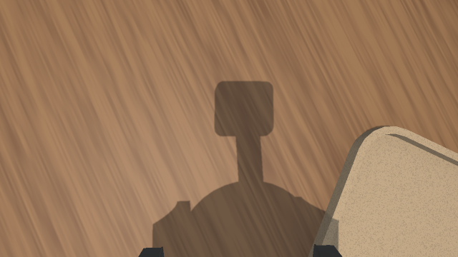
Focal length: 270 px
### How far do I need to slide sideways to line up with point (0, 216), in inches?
5.6 inches left

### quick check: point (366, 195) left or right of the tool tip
right

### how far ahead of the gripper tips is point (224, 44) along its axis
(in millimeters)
109 millimeters

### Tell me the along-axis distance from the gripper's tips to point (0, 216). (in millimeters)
51 millimeters

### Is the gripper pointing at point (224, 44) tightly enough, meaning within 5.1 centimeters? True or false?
false

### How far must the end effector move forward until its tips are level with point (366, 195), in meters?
0.069 meters

